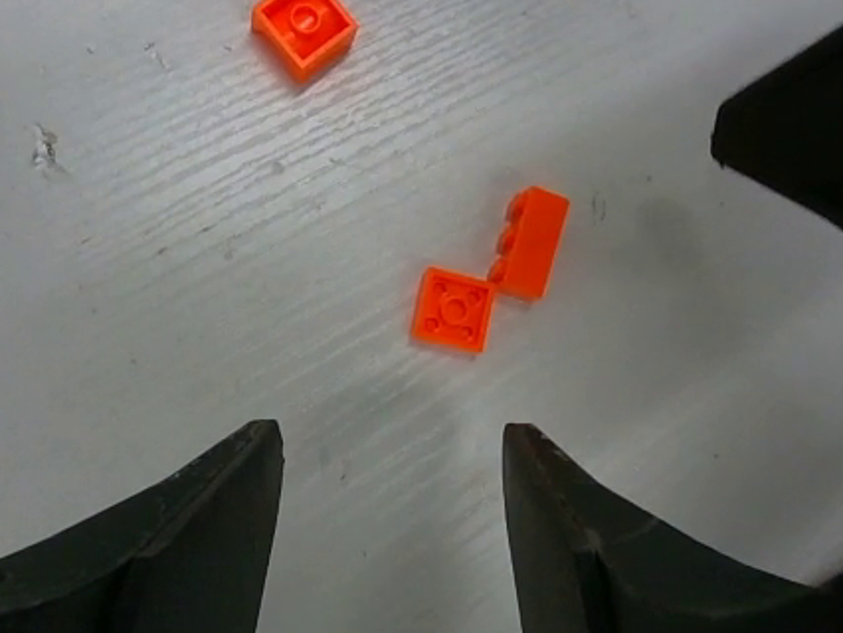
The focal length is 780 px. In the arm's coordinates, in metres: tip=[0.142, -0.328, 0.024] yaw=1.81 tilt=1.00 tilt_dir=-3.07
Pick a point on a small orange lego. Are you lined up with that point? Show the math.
Small orange lego: pixel (301, 18)
Where the gripper would land if lowered straight down: (384, 437)
Offset right in the picture ≈ -0.019 m
Offset up in the picture ≈ 0.088 m
Picture right, in the arm's axes = (cos(yaw), sin(yaw)) = (cos(1.81), sin(1.81)) = (-0.237, 0.972)
Picture up, in the arm's axes = (-sin(yaw), cos(yaw)) = (-0.972, -0.237)
Move = offset right · picture right + offset up · picture up = -0.019 · (-0.237, 0.972) + 0.088 · (-0.972, -0.237) = (-0.081, -0.039) m
New position = tip + move = (0.142, -0.328) + (-0.081, -0.039) = (0.061, -0.367) m
Distance to move = √((-0.081)² + (-0.039)²) = 0.090 m
Lined up (within 0.02 m)? 0.090 ≥ 0.02, so no
